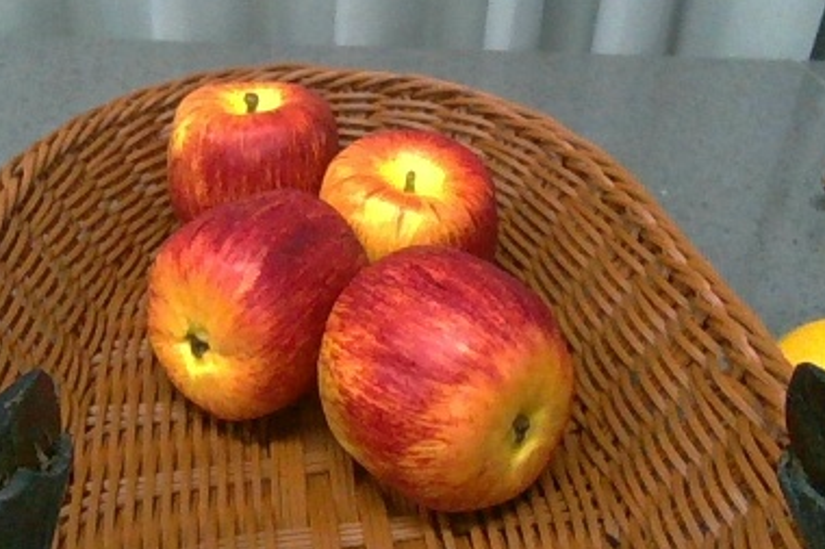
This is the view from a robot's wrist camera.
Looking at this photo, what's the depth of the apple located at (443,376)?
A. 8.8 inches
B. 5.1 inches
A
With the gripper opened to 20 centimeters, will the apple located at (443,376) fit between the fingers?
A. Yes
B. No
A
